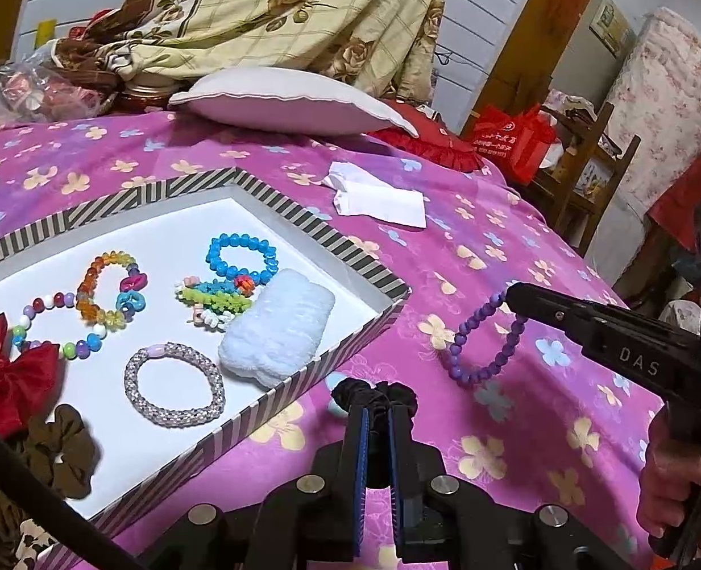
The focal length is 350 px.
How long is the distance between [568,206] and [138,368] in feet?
4.893

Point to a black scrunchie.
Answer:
[373,397]

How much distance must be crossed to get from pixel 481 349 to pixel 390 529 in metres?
0.185

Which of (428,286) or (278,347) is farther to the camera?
(428,286)

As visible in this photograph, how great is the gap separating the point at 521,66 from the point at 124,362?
1655 mm

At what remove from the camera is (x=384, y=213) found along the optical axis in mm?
424

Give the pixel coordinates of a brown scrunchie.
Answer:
[63, 448]

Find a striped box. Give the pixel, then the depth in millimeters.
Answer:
(361, 267), 278 millimeters

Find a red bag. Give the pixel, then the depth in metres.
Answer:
(515,135), 1.162 metres

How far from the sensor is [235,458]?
158 mm

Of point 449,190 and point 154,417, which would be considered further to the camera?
point 449,190

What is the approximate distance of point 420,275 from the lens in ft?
1.140

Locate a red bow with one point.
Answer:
(1, 371)

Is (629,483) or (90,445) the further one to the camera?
(629,483)

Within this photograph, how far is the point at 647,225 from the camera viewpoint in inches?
51.26

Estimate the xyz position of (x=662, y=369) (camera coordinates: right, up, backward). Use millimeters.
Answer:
(125, -30, -96)

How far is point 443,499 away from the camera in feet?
0.216

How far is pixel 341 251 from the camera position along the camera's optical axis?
0.286 meters

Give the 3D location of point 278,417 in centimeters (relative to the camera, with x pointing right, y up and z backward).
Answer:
(-4.2, -7.4, -18.6)

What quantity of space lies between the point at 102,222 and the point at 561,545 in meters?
0.342

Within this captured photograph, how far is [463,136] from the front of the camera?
1.379 metres

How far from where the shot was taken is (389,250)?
371 millimetres
